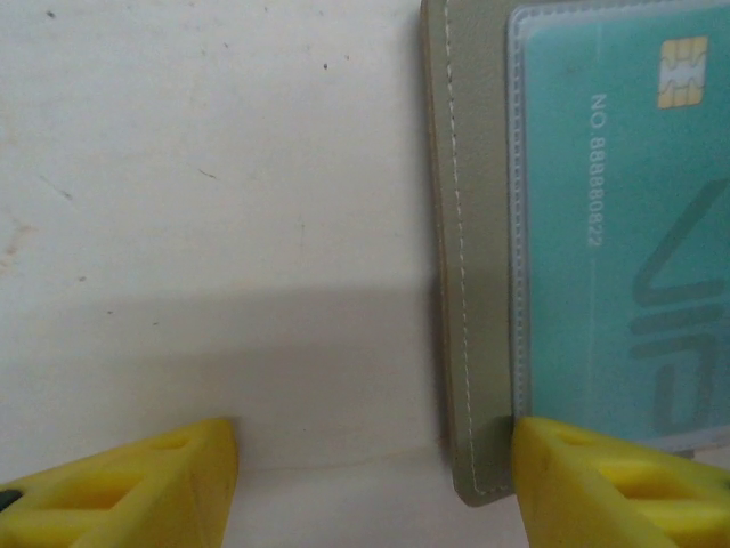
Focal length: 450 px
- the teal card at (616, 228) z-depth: 0.085 m.
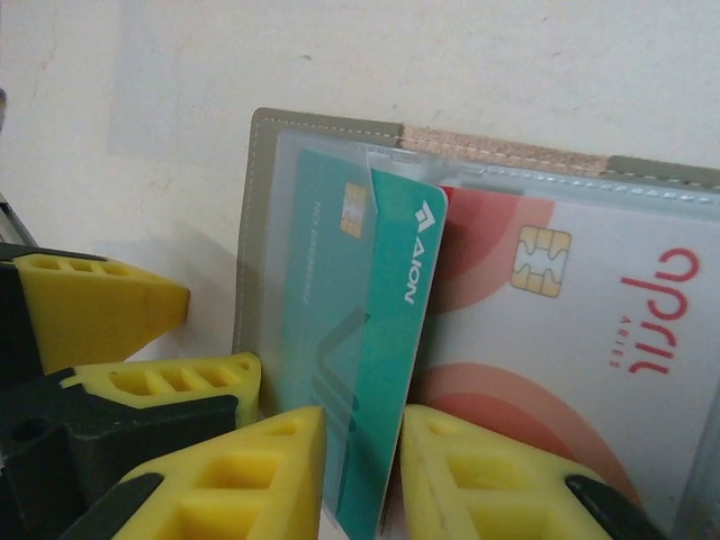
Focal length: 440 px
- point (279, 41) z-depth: 0.139 m.
